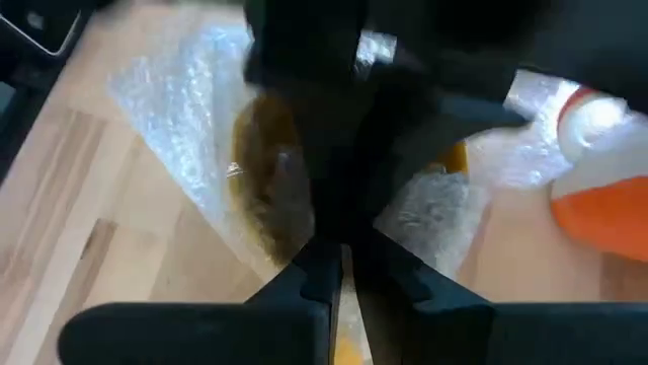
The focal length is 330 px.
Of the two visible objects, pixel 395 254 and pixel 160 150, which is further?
pixel 160 150

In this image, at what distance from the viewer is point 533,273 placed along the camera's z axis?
0.668 feet

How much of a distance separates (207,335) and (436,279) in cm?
4.8

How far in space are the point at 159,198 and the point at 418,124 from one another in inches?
6.14

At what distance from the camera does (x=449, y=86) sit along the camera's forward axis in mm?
75

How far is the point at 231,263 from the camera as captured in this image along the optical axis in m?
0.184

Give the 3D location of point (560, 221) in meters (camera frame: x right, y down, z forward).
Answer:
(0.153, 0.024, 0.210)

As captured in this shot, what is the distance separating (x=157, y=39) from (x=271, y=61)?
17.3 cm

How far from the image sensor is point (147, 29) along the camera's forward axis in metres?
0.198

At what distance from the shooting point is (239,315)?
35 millimetres

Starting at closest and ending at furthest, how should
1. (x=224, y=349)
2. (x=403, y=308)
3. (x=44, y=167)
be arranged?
1. (x=224, y=349)
2. (x=403, y=308)
3. (x=44, y=167)

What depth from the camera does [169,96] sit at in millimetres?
186

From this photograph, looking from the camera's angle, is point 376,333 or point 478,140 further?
point 478,140

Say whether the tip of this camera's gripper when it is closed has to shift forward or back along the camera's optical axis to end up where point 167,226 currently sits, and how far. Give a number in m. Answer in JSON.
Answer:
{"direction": "forward", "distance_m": 0.074}

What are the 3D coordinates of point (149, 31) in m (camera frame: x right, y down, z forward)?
(-0.106, -0.092, 0.198)

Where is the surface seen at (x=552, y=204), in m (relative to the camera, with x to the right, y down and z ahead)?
(0.149, 0.013, 0.212)

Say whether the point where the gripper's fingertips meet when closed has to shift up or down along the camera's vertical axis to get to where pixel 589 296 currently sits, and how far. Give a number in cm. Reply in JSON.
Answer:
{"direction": "down", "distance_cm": 5.3}

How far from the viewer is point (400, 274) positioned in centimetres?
6.9

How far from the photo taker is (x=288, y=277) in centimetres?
6.7

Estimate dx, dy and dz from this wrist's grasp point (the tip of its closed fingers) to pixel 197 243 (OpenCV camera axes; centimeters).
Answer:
(-8.1, 1.5, 7.4)

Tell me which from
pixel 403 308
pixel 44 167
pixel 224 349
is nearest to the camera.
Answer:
pixel 224 349

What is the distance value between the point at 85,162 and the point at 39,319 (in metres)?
0.085

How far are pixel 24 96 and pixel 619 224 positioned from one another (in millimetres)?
337

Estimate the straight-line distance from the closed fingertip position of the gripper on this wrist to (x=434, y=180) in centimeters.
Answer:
4.8

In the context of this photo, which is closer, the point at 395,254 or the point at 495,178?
the point at 395,254

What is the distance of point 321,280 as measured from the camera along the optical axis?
0.066 meters

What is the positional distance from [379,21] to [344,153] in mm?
38
